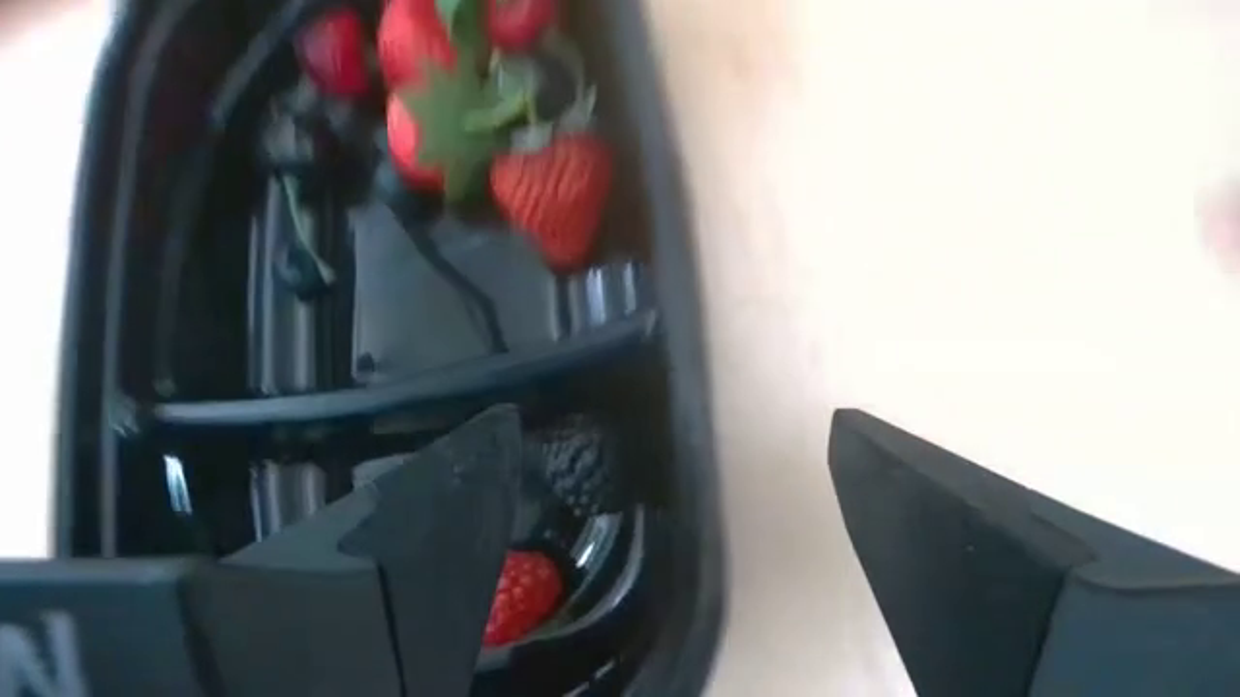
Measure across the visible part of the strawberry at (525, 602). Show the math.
True span ≈ 2.1 cm
Edge pixels: (515, 640), (539, 554)
Span in the image = √((539 - 515)² + (640 - 554)²) = 89 px
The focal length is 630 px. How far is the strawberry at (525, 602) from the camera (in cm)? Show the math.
Depth = focal length · true span / span in the image = 630 · 2.1 / 89 = 14.9 cm
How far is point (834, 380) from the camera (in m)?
0.163
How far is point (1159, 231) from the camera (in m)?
0.154
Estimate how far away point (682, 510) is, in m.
0.126
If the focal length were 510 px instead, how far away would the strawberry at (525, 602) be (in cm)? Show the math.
Depth = focal length · true span / span in the image = 510 · 2.1 / 89 = 12.0 cm
